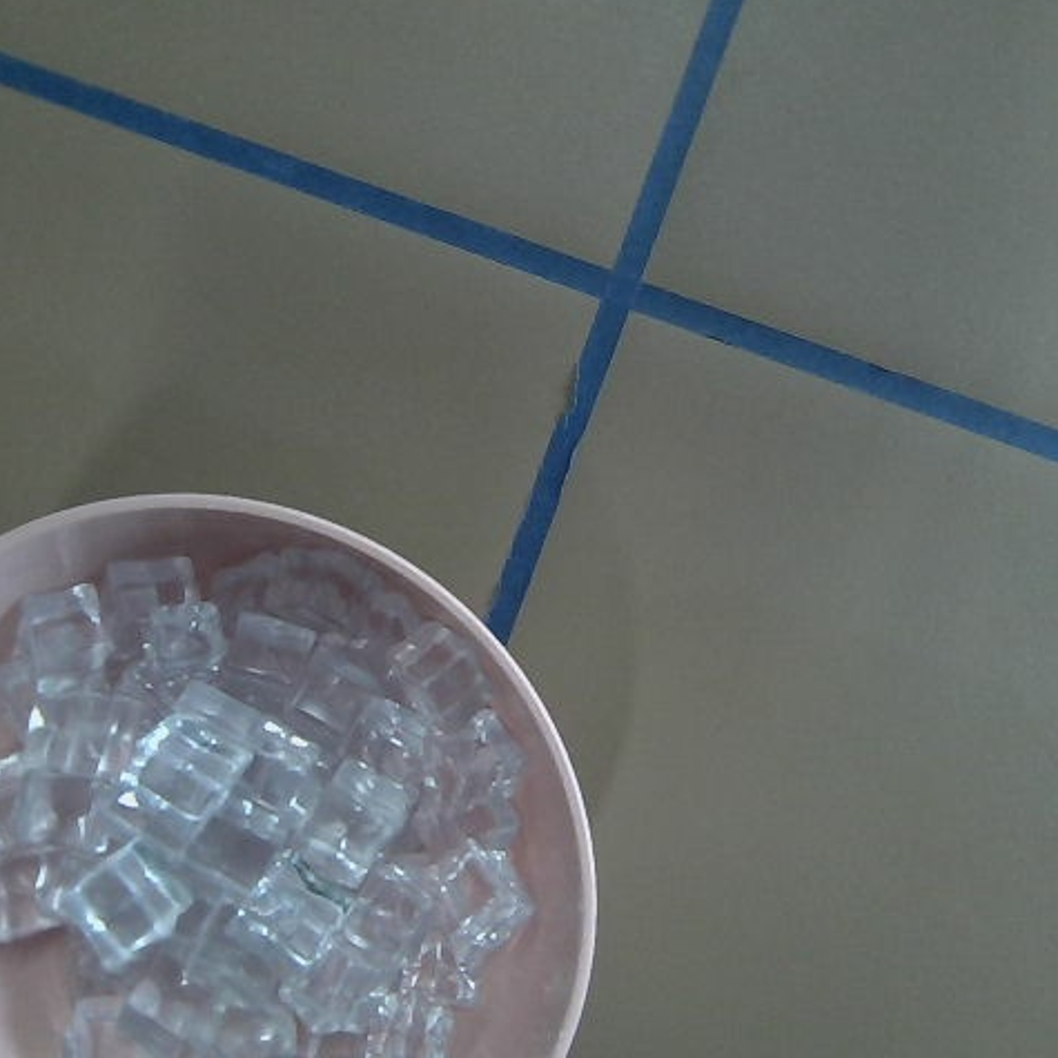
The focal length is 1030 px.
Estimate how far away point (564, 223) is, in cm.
34.4
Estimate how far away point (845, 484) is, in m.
0.344
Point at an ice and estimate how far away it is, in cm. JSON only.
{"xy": [1, 912], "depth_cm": 30.1}
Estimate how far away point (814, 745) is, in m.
0.346
